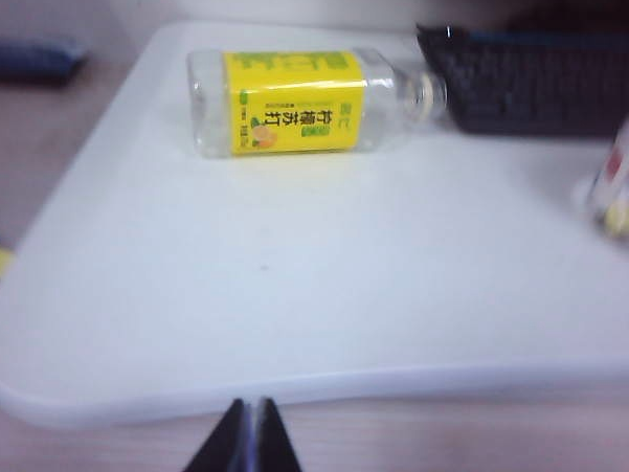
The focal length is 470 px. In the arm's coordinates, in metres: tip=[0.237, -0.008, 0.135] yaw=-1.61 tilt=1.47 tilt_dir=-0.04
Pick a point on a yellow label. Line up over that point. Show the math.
Yellow label: at (294, 102)
Spot straight below the gripper: below the picture
Offset right in the picture ≈ 0.003 m
Offset up in the picture ≈ 0.226 m
Picture right, in the arm's axes = (cos(yaw), sin(yaw)) = (cos(-1.61), sin(-1.61)) = (-0.039, -0.999)
Picture up, in the arm's axes = (-sin(yaw), cos(yaw)) = (0.999, -0.039)
Move = offset right × picture right + offset up × picture up = 0.003 × (-0.039, -0.999) + 0.226 × (0.999, -0.039) = (0.226, -0.012) m
Goal = tip + move = (0.237, -0.008) + (0.226, -0.012) = (0.463, -0.020) m
Length of the move = √(0.226² + (-0.012)²) = 0.226 m
Lined up to begin with (within 0.02 m)? 0.226 ≥ 0.02, so no
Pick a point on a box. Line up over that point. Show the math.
Box: at (612, 183)
Spot straight below the gripper: below the picture
Offset right in the picture ≈ 0.192 m
Offset up in the picture ≈ 0.188 m
Picture right, in the arm's axes = (cos(yaw), sin(yaw)) = (cos(-1.61), sin(-1.61)) = (-0.039, -0.999)
Picture up, in the arm's axes = (-sin(yaw), cos(yaw)) = (0.999, -0.039)
Move = offset right × picture right + offset up × picture up = 0.192 × (-0.039, -0.999) + 0.188 × (0.999, -0.039) = (0.180, -0.199) m
Goal = tip + move = (0.237, -0.008) + (0.180, -0.199) = (0.417, -0.207) m
Length of the move = √(0.180² + (-0.199)²) = 0.268 m
Lined up to begin with (within 0.02 m)? 0.268 ≥ 0.02, so no
